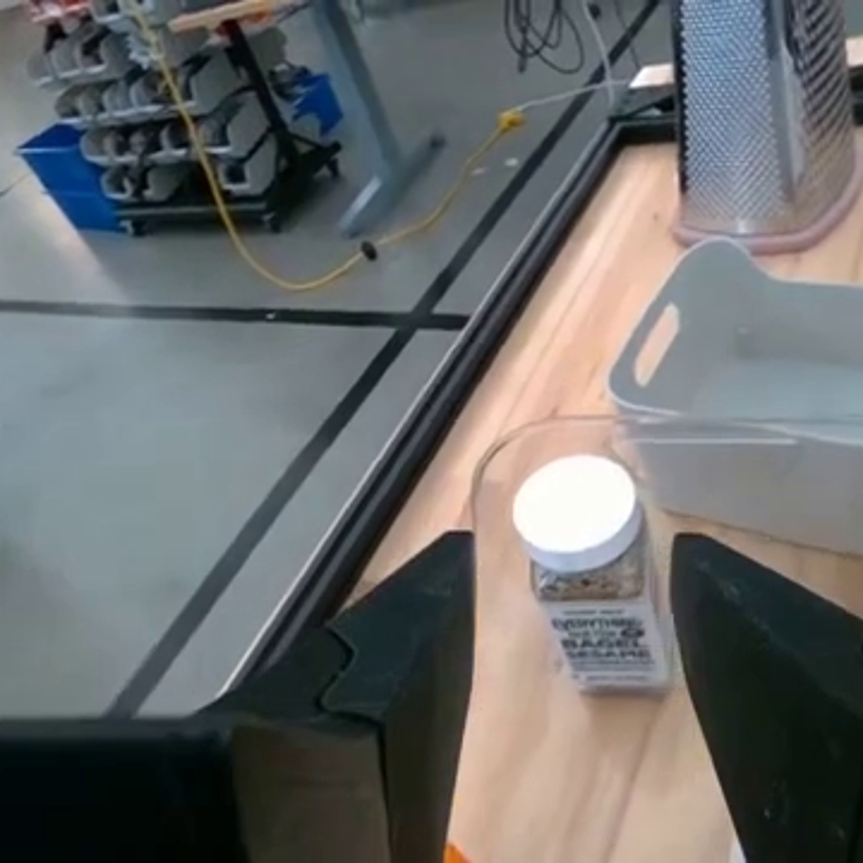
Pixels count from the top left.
Q1. Is the pointing axis of your fingers within 40 mm of the white-lidded jar seen at x=578, y=571? (Y/N)
A1. N

Q2. Give the along-axis distance from the fingertip plane to the white-lidded jar seen at x=578, y=571.
A2. 148 mm along the approach axis.

